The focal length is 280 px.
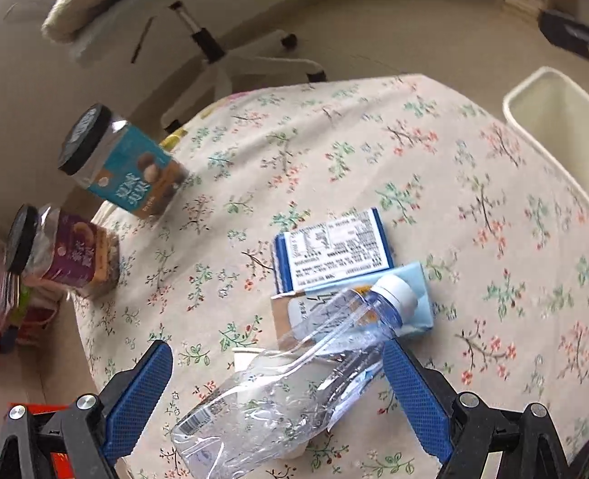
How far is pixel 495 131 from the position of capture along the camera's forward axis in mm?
230

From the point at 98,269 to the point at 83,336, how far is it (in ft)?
0.443

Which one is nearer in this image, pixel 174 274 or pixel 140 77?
pixel 174 274

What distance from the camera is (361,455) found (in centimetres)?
17.1

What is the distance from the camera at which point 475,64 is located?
590 millimetres

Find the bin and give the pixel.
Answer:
(575, 148)

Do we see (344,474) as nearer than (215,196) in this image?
Yes

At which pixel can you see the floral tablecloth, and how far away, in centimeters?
[488, 221], 20.6 centimeters

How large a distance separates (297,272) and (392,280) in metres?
0.089

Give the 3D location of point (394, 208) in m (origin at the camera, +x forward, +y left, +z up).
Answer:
(0.243, -0.091, 0.029)

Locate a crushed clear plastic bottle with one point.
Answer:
(284, 389)

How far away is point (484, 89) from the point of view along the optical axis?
21.68 inches

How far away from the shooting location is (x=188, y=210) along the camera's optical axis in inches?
12.85

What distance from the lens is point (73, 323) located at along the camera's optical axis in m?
0.767

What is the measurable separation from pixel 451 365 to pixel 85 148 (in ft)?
1.311

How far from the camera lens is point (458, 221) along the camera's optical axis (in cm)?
21.7

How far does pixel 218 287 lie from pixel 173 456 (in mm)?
202

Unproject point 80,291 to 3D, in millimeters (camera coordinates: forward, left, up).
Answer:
(312, 306, -66)

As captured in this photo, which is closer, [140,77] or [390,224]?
[390,224]

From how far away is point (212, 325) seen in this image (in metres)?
0.260

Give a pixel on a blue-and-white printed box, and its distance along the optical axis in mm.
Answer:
[334,251], 229 mm

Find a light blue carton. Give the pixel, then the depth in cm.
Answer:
(423, 317), 17.4 cm
